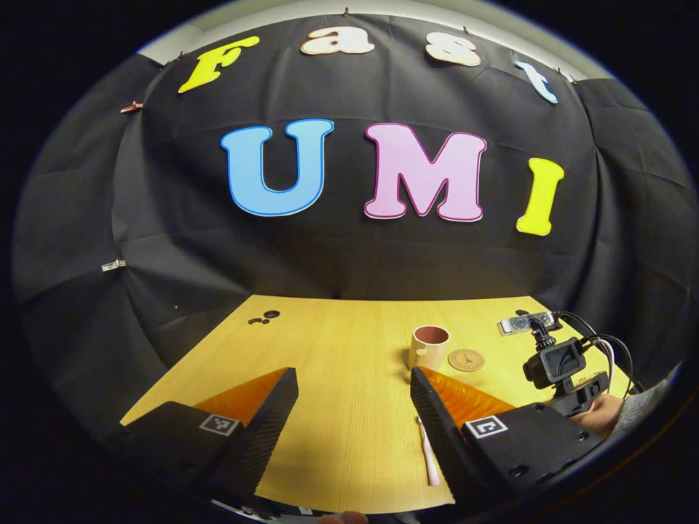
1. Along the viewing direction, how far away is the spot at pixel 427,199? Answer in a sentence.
The depth is 59.5 cm.
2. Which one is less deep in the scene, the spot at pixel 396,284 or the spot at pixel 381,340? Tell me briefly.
Should be the spot at pixel 381,340.
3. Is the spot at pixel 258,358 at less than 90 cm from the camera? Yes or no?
yes
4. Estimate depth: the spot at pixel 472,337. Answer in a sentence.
The spot at pixel 472,337 sits about 52.0 cm away.
